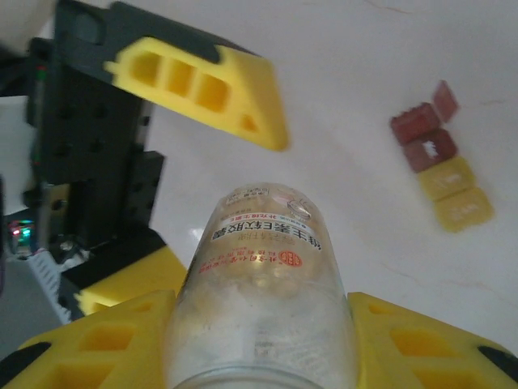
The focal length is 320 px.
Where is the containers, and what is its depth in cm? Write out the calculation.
Position in the image: (441, 170)
Opposite edges: (419, 105), (478, 223)
Apparent size = √((478 - 419)² + (223 - 105)²) = 132 px
True size ≈ 11.4 cm
Depth = focal length · true size / apparent size = 320 · 11.4 / 132 = 27.6 cm
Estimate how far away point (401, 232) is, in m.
0.304
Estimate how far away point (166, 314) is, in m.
0.077
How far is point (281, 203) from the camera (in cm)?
10.6
